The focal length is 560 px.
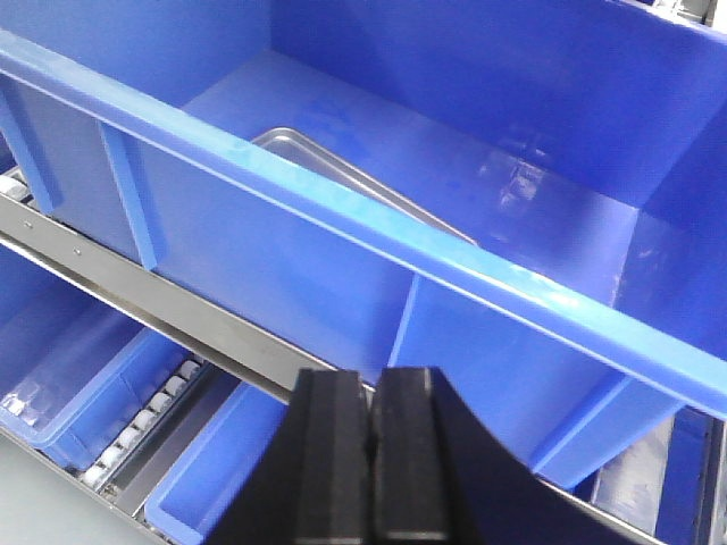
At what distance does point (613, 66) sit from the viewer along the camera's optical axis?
1.538 feet

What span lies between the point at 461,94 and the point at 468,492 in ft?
1.722

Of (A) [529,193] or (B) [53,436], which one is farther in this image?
(B) [53,436]

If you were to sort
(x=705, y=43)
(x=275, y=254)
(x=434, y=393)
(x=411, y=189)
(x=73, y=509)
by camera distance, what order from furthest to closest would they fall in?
1. (x=73, y=509)
2. (x=411, y=189)
3. (x=705, y=43)
4. (x=275, y=254)
5. (x=434, y=393)

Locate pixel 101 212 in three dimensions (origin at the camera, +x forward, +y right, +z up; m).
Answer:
(0.387, -0.178, 0.028)

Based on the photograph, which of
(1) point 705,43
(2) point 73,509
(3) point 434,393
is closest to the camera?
(3) point 434,393

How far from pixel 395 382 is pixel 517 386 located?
20.3 cm

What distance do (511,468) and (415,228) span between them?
16.2 cm

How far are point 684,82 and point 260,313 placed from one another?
1.229 ft

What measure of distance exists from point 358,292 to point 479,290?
0.301 feet

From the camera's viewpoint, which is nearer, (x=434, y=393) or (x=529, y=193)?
(x=434, y=393)

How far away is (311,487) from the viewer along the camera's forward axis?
3.14 inches

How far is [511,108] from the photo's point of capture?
539 mm

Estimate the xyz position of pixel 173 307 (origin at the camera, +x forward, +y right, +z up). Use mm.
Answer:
(436, -146, -41)

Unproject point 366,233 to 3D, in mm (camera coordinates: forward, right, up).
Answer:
(239, 1, 9)

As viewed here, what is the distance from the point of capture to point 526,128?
547 millimetres

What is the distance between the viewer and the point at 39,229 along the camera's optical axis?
1.507 ft

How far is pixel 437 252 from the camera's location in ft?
0.757

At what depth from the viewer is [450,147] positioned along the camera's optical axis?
579 millimetres

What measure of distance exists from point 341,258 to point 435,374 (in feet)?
0.586

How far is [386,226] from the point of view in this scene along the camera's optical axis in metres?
0.237

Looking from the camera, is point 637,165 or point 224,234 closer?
point 224,234

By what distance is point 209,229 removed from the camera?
0.335 meters
